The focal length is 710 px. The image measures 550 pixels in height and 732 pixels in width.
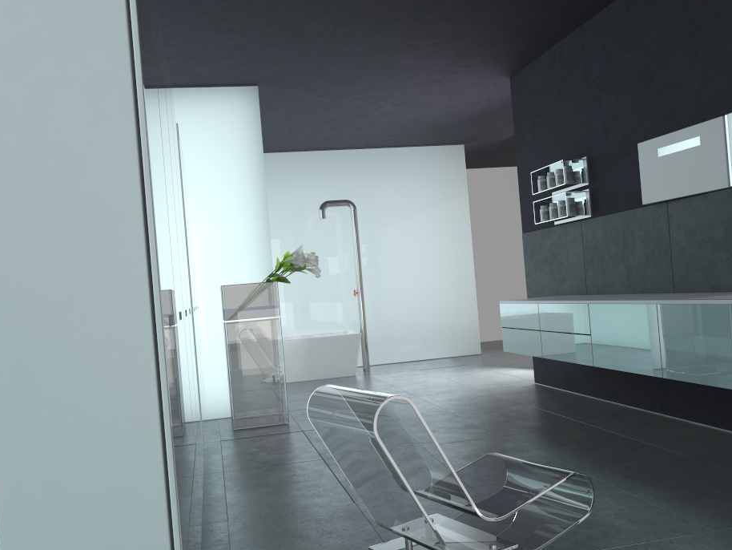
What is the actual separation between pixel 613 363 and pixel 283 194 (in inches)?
295

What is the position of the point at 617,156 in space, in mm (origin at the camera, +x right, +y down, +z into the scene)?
(2364, -1111, 6776)

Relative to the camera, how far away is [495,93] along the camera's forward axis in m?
9.55

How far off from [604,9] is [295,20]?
2922mm

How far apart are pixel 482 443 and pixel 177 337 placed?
4.02 m

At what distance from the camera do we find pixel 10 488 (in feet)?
5.16

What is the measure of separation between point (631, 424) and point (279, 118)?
20.2 feet

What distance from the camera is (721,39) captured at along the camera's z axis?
537cm

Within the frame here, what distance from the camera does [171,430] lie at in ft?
5.45

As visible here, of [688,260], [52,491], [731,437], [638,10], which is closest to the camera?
[52,491]

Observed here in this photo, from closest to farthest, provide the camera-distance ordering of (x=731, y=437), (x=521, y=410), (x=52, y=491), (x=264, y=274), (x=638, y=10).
(x=52, y=491) → (x=731, y=437) → (x=638, y=10) → (x=521, y=410) → (x=264, y=274)

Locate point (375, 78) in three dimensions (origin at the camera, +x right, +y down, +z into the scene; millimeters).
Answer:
(106, -2301, 8409)

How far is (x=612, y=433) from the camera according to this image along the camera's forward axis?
580 centimetres

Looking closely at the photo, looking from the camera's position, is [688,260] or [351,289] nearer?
[688,260]

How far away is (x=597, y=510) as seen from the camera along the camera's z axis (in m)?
3.96

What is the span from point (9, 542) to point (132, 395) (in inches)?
16.4

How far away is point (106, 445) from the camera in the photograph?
162cm

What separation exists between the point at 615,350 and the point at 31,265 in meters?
4.95

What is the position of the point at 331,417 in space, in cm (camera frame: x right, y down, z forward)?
(-16, 66, 326)

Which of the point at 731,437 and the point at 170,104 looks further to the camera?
the point at 731,437

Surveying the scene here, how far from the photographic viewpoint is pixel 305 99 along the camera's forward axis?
356 inches

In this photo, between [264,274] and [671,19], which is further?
[264,274]

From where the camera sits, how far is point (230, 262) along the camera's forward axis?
8.07 metres
